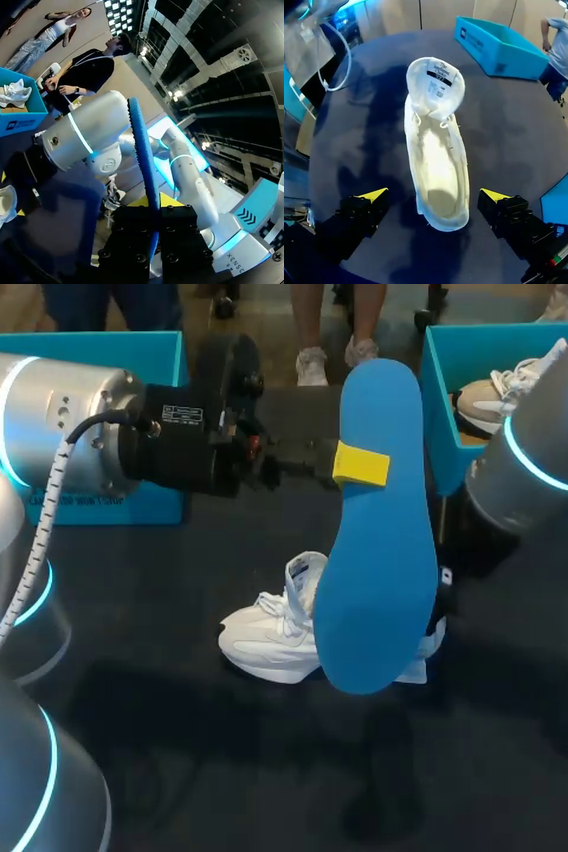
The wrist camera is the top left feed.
What's the range from the camera to the point at (253,187)?
Answer: About 147 cm
Range to the point at (80,207)?
Answer: About 57 cm
Determine the distance from the point at (253,187) to the point at (226,154).
Answer: About 454 cm
what depth is the point at (226,154) at
Answer: About 535 cm
For the log: distance between the point at (80,207) and the point at (203,75)?
Answer: About 513 cm
